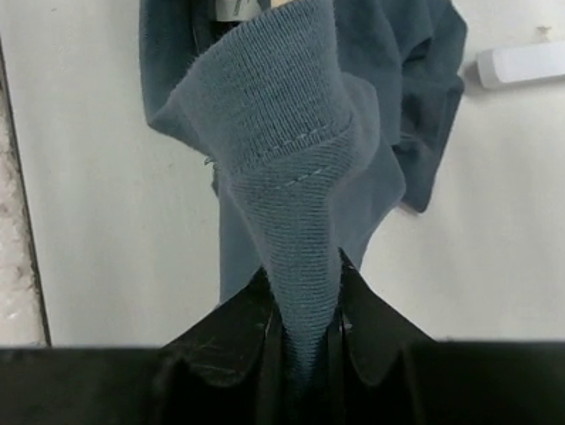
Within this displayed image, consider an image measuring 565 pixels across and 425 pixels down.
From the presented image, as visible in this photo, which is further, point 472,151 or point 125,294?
point 472,151

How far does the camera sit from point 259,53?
0.310ft

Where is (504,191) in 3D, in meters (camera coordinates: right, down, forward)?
(0.184, -0.018, 0.455)

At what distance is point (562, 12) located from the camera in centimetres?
47.3

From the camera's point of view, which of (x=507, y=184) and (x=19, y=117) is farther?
(x=507, y=184)

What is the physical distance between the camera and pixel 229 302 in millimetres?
103

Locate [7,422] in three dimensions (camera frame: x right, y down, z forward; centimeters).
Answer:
(-1.6, 1.2, 3.3)

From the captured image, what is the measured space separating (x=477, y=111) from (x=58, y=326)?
367 mm

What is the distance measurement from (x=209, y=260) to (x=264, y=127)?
1.111ft

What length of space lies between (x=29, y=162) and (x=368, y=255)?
0.872ft

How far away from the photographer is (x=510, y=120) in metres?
0.46

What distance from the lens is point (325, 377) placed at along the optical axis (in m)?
0.10

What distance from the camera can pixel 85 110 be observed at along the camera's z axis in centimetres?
42.8

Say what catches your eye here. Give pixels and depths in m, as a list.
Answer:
- t-shirt (284, 124): 0.096 m

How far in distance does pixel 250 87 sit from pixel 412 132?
0.34m

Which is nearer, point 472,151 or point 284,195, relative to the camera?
point 284,195

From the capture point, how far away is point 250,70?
0.313 feet

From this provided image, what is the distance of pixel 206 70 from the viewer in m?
0.10
